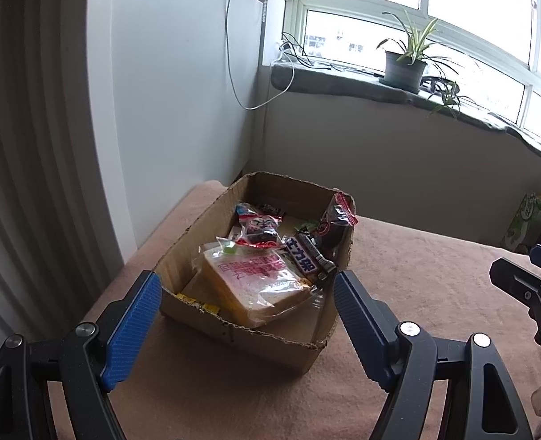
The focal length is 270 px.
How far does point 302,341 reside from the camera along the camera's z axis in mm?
262

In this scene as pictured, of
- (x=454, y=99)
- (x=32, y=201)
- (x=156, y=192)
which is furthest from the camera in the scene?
(x=454, y=99)

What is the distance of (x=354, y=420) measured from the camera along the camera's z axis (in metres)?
0.195

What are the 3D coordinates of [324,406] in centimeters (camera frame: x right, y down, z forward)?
(5.3, 17.2, 20.6)

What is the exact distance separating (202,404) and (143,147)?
0.987 ft

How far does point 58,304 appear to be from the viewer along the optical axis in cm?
34.0

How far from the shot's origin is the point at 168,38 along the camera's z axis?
28.4cm

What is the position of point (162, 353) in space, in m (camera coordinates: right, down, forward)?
(-0.102, 0.133, 0.230)

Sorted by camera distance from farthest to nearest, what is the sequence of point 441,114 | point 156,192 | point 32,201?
point 441,114
point 156,192
point 32,201

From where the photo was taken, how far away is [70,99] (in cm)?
19.1

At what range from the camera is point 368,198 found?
89.6 cm

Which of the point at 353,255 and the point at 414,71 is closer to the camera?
the point at 353,255

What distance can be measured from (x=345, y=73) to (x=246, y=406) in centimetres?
90.6

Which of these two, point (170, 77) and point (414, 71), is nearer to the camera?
point (170, 77)

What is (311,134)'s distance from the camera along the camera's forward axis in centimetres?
82.4

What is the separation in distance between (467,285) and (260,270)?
0.340 meters

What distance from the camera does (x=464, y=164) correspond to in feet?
2.459

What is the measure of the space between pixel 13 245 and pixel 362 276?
1.559 ft

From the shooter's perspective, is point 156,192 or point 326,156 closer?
point 156,192

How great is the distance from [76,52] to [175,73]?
184 millimetres

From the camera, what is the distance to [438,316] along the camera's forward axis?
0.301m

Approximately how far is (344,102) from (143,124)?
632 mm

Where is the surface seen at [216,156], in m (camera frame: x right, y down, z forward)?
(-0.121, -0.144, 0.602)
